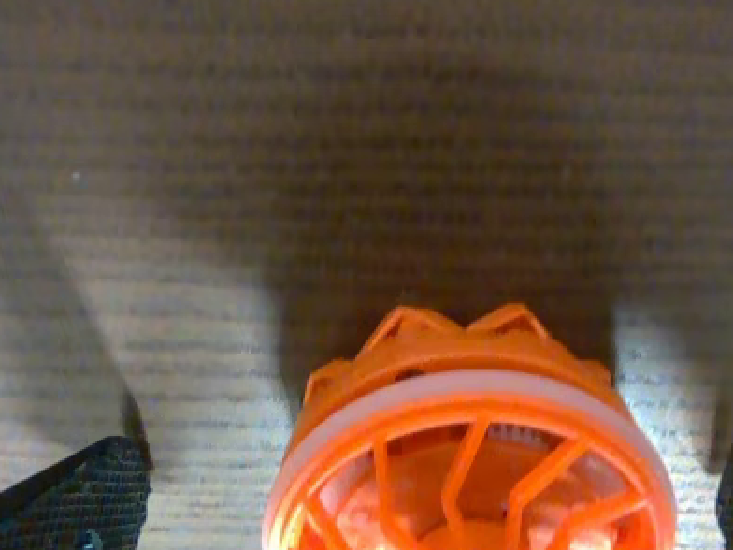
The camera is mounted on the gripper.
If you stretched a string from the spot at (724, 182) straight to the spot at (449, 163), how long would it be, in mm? Looks like 38 mm.
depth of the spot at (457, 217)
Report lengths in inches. Its depth is about 3.3 in.
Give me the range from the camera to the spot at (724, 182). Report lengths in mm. It's 79 mm away.
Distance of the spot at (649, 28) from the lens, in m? Close to 0.072 m.
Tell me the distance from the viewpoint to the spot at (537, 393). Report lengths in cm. About 6.8 cm.
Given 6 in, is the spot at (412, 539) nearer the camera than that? Yes
